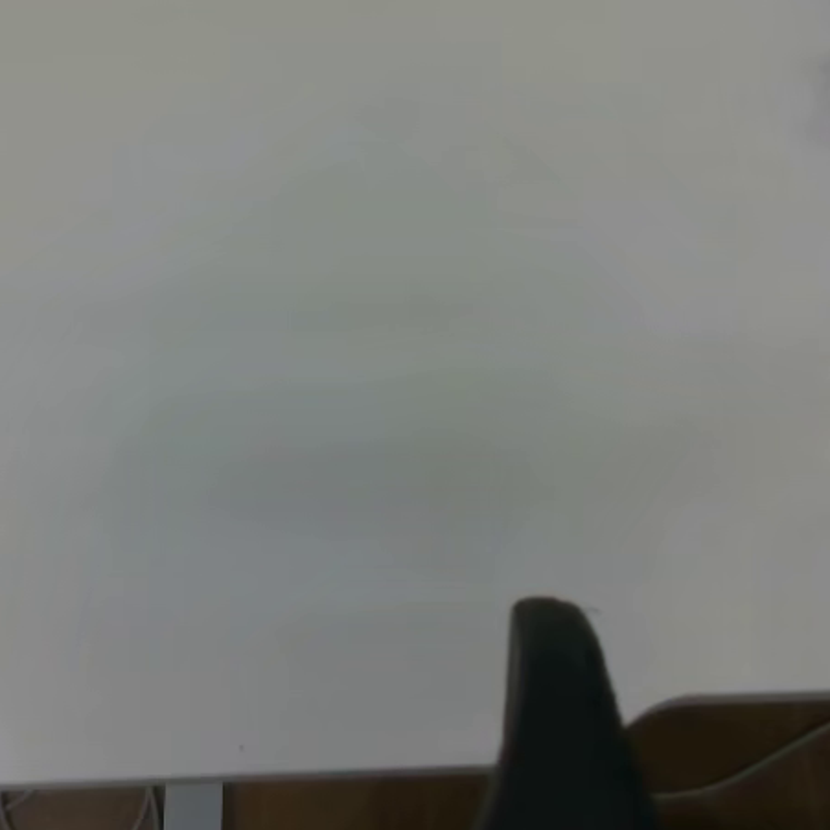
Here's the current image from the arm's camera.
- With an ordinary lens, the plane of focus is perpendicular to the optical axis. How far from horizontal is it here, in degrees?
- 26 deg
